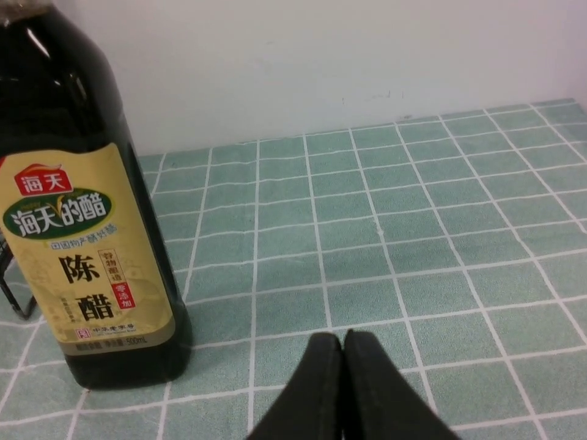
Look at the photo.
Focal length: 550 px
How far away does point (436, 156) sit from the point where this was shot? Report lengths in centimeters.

47.5

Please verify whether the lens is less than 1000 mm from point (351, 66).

yes

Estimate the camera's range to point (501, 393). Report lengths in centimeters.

27.0

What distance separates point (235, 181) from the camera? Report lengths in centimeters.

49.3

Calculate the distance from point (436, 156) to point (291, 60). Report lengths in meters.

0.163

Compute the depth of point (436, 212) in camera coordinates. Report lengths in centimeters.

40.4

